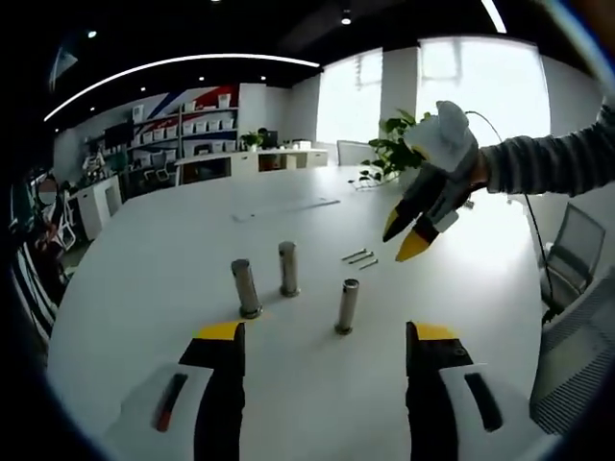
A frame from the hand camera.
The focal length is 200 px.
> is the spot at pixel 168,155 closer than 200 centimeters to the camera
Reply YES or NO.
NO.
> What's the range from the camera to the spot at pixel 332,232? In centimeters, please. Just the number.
39.8
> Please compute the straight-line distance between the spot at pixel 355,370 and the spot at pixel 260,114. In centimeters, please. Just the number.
578.3
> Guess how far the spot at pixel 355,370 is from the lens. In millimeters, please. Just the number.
151
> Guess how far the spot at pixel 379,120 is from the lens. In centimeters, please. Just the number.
283.7
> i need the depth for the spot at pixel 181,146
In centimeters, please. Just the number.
365.4
